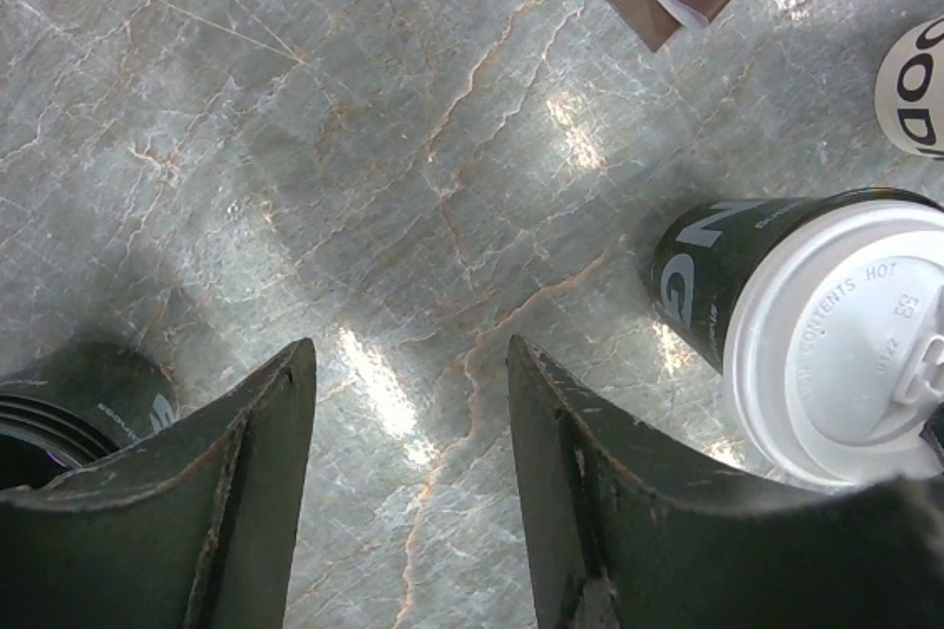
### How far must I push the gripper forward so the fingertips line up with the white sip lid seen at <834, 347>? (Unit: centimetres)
2.5 centimeters

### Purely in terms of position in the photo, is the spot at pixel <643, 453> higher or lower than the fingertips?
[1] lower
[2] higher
1

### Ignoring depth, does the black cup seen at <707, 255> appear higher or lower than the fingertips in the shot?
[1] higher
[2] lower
1

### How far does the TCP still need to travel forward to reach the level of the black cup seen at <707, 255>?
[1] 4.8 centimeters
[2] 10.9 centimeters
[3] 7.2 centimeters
3

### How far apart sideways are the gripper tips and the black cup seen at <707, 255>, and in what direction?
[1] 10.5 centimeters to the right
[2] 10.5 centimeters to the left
1

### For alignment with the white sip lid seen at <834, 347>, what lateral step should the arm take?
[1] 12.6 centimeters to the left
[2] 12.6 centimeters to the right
2

